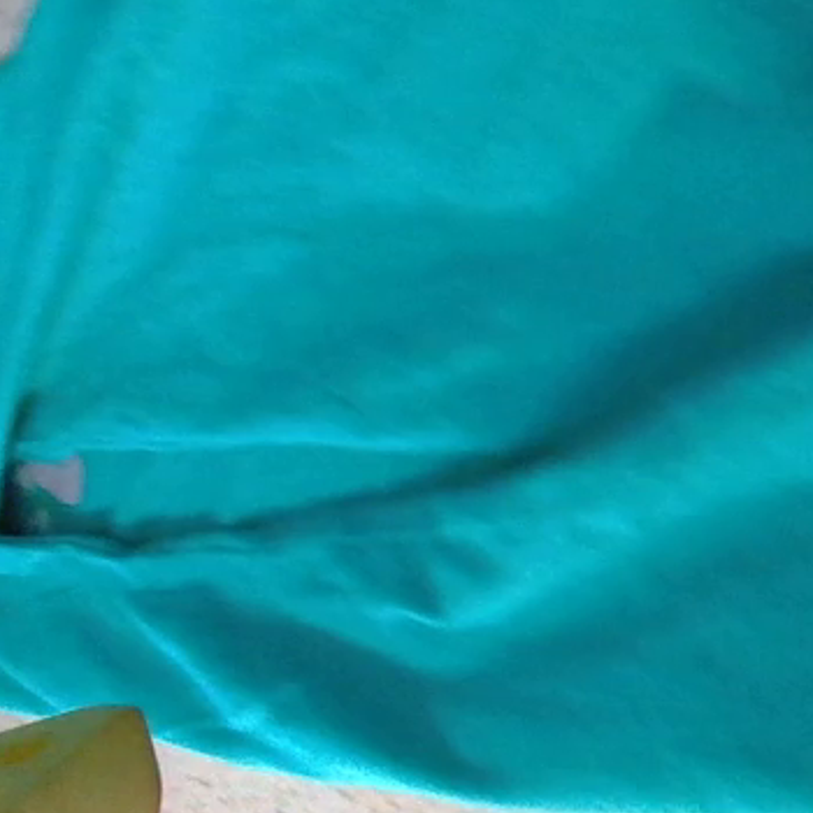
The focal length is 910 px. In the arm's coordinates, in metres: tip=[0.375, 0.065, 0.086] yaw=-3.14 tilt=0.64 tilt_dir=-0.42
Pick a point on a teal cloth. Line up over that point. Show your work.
Teal cloth: at (630, 328)
Spot straight below the gripper: (789, 540)
Gap right in the image ≈ -0.030 m
Gap up in the image ≈ 0.034 m
Image right, in the arm's axes = (cos(yaw), sin(yaw)) = (cos(-3.14), sin(-3.14)) = (-1.000, -0.002)
Image up, in the arm's axes = (-sin(yaw), cos(yaw)) = (0.002, -1.000)
Move = gap right · image right + gap up · image up = -0.030 · (-1.000, -0.002) + 0.034 · (0.002, -1.000) = (0.030, -0.034) m
Goal = tip + move = (0.375, 0.065) + (0.030, -0.034) = (0.405, 0.031) m
Length of the move = √(0.030² + (-0.034)²) = 0.045 m
Lined up before the move (within 0.02 m)? 0.045 ≥ 0.02, so no
